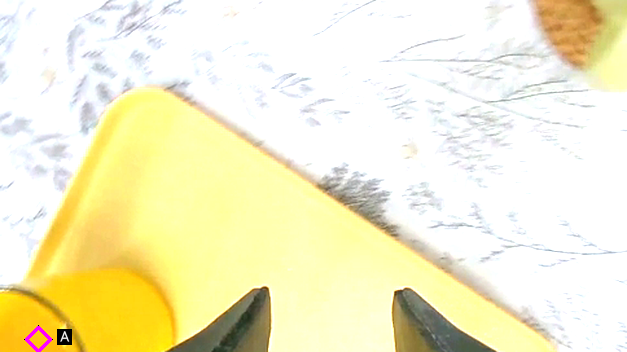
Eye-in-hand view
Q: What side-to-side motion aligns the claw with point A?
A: Left by 6.5 inches
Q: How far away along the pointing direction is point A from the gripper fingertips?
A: 2.1 inches
